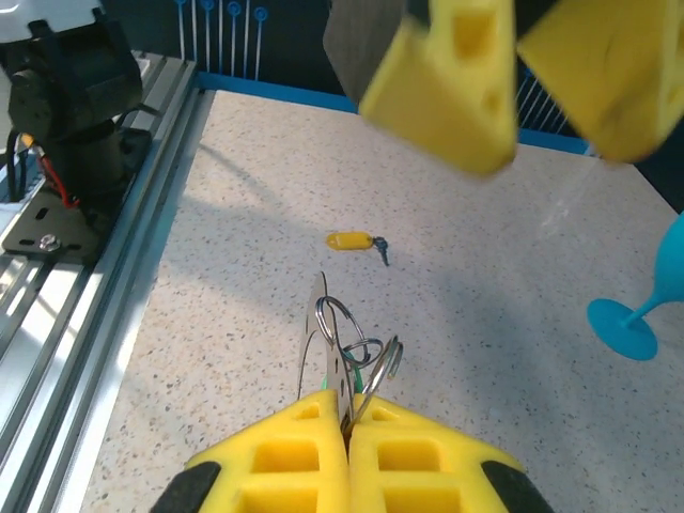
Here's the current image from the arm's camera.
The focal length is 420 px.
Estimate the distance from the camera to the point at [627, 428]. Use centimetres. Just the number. 35.1
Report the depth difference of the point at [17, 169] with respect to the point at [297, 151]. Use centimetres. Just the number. -14.3
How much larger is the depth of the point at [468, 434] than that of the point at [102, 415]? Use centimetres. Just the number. 4.5
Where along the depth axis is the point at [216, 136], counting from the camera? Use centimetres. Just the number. 51.0
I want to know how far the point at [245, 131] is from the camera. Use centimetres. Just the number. 53.2
